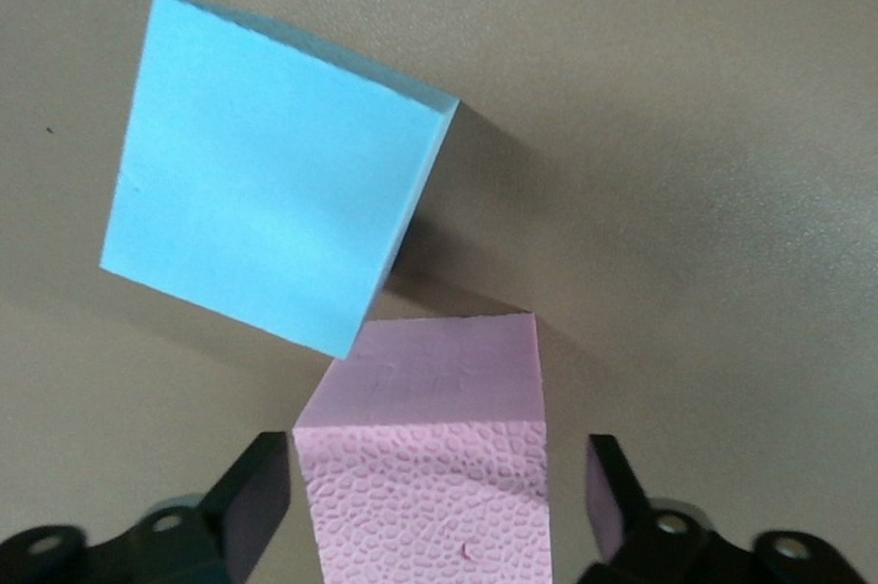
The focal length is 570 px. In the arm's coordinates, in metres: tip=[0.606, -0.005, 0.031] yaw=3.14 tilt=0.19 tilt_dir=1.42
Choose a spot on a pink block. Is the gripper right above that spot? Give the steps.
Pink block: pixel (420, 432)
Where the gripper would land: (436, 471)
Gap right in the picture ≈ -0.001 m
Gap up in the picture ≈ 0.028 m
Picture right, in the arm's axes = (cos(yaw), sin(yaw)) = (cos(3.14), sin(3.14)) = (-1.000, 0.002)
Picture up, in the arm's axes = (-sin(yaw), cos(yaw)) = (-0.002, -1.000)
Move = gap right × picture right + gap up × picture up = -0.001 × (-1.000, 0.002) + 0.028 × (-0.002, -1.000) = (0.001, -0.028) m
Goal = tip + move = (0.606, -0.005) + (0.001, -0.028) = (0.607, -0.033) m
Length of the move = √(0.001² + (-0.028)²) = 0.028 m
Lined up (within 0.02 m)? 0.028 ≥ 0.02, so no
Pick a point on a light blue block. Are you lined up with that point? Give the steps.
Light blue block: pixel (281, 152)
Where the gripper would land: (436, 471)
Gap right in the picture ≈ -0.026 m
Gap up in the picture ≈ 0.094 m
Picture right, in the arm's axes = (cos(yaw), sin(yaw)) = (cos(3.14), sin(3.14)) = (-1.000, 0.002)
Picture up, in the arm's axes = (-sin(yaw), cos(yaw)) = (-0.002, -1.000)
Move = gap right × picture right + gap up × picture up = -0.026 × (-1.000, 0.002) + 0.094 × (-0.002, -1.000) = (0.026, -0.094) m
Goal = tip + move = (0.606, -0.005) + (0.026, -0.094) = (0.632, -0.099) m
Length of the move = √(0.026² + (-0.094)²) = 0.098 m
Lined up (within 0.02 m)? 0.098 ≥ 0.02, so no
